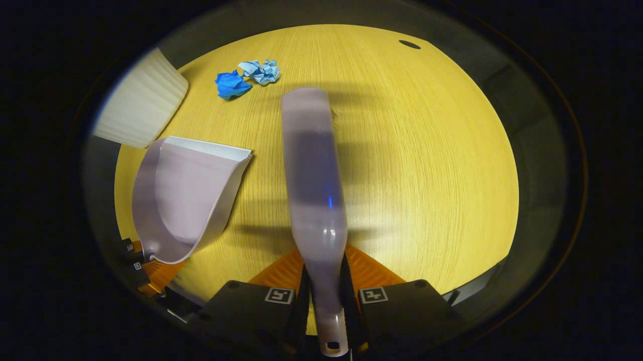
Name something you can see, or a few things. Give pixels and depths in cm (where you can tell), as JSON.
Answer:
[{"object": "bin", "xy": [138, 108]}, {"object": "dustpan", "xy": [183, 196]}, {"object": "lilac broom", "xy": [314, 185], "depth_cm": 10.3}]

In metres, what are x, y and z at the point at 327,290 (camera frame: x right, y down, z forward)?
(0.004, 0.088, 0.094)

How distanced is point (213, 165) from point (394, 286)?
206 mm

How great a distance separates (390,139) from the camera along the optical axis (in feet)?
0.471

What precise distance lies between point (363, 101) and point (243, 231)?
20.3 cm

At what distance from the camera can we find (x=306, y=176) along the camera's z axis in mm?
103

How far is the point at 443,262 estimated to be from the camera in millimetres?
127

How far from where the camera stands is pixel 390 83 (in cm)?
15.1

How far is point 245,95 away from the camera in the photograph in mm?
160

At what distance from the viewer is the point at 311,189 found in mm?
102

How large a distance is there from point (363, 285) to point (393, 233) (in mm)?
74

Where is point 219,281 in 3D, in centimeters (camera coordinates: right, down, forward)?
(-13.0, 13.9, 13.5)

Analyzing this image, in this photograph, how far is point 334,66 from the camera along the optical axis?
15.8 cm

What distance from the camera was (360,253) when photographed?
0.388 feet

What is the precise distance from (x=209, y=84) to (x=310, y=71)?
6.95 inches
